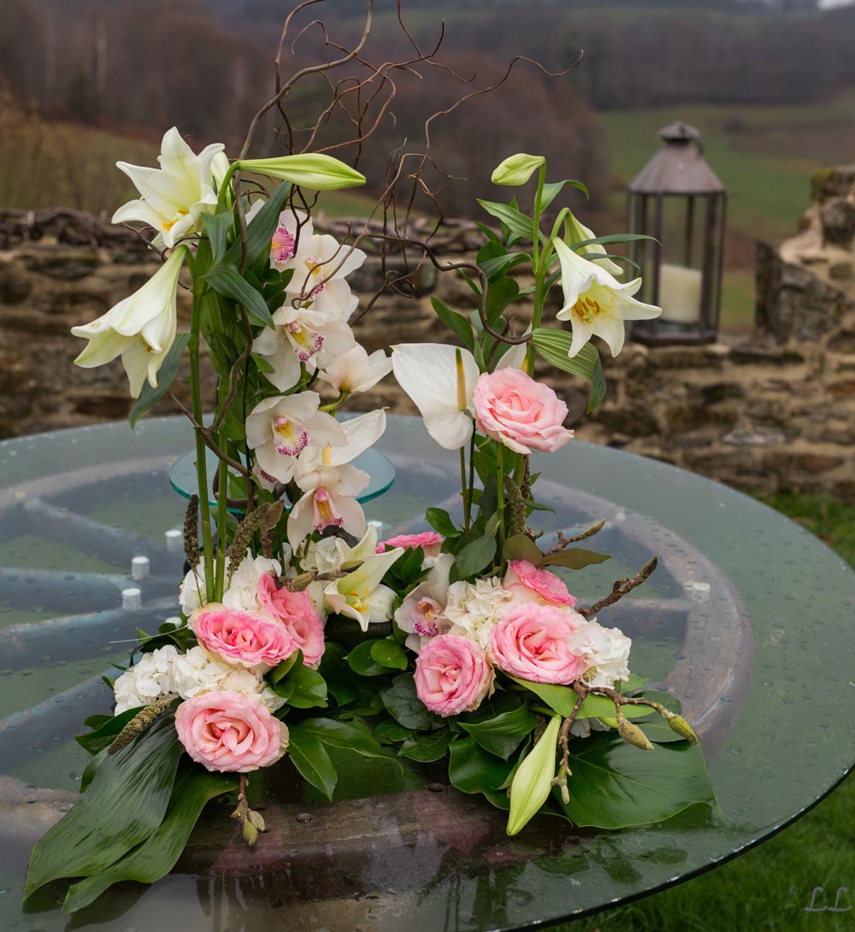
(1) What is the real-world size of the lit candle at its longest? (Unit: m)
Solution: 0.12
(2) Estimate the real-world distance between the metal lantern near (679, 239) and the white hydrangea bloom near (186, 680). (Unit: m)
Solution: 2.33
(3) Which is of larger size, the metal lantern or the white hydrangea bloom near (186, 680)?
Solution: metal lantern
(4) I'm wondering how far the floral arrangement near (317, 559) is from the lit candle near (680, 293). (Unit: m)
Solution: 2.19
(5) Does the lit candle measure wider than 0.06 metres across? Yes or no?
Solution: yes
